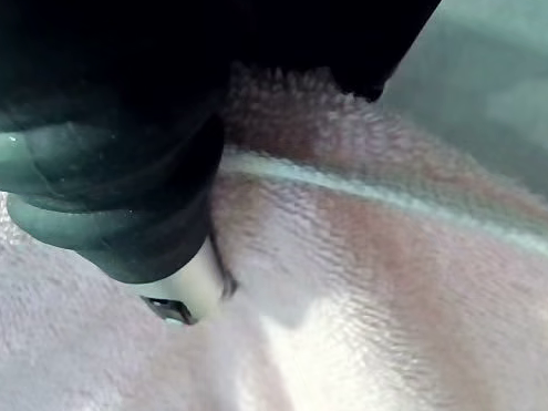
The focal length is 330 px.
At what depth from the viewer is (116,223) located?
6.1 centimetres

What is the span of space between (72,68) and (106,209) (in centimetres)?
2.6

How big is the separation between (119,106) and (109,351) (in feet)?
0.304

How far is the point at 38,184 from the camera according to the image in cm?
5.7

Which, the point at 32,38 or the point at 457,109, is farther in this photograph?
the point at 457,109

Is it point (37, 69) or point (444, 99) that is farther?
point (444, 99)

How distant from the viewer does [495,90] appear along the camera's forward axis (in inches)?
4.96

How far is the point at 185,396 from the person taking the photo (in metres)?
0.127

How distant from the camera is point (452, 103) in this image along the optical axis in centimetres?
11.9

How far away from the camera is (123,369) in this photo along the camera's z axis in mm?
115

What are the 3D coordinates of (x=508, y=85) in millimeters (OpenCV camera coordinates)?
(84, -43, 126)

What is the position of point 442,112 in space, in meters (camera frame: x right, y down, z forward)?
(0.057, -0.032, 0.117)

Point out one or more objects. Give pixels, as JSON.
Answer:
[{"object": "towel", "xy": [404, 312]}]

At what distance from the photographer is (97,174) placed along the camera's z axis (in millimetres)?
58

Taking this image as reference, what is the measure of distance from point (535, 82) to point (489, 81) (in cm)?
1.4

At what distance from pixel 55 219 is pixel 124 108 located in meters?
0.026

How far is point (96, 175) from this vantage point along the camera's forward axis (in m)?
0.058
